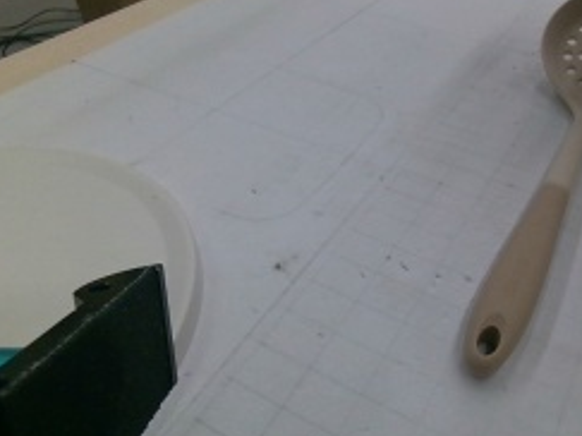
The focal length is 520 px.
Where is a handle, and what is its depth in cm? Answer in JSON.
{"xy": [508, 293], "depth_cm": 22.2}
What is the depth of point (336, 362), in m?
0.211
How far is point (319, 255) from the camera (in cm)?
25.4
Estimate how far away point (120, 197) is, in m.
0.261
